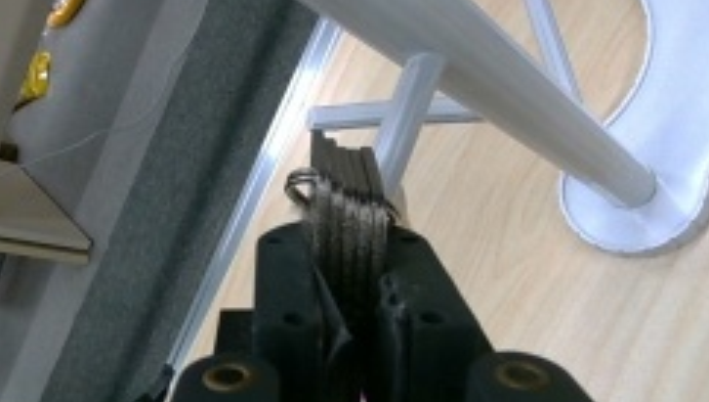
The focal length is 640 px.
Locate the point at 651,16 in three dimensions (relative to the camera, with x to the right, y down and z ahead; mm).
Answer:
(129, -80, 296)

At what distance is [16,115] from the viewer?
2282 mm

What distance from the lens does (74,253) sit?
1.757m

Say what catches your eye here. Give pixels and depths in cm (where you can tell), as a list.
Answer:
- dark woven strap (350, 236): 9.9 cm
- small metal ring (303, 186)

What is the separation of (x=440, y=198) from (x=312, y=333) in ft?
0.919

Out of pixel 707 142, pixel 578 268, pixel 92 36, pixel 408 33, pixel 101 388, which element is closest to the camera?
pixel 408 33

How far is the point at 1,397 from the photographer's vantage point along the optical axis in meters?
1.993

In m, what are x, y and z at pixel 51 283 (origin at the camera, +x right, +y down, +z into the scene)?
(-0.973, 0.263, 1.940)

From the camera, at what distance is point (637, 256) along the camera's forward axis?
290 millimetres

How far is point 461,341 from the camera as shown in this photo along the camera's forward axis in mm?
80

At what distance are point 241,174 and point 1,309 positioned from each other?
4.080 feet

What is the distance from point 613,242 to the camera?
0.935 ft

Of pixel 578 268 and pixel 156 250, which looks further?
pixel 156 250

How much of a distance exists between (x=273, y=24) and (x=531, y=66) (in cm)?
142.1

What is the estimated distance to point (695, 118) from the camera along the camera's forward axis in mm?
278

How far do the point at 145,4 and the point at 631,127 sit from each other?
1.823m

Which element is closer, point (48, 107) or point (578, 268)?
point (578, 268)

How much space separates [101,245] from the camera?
177.2 centimetres
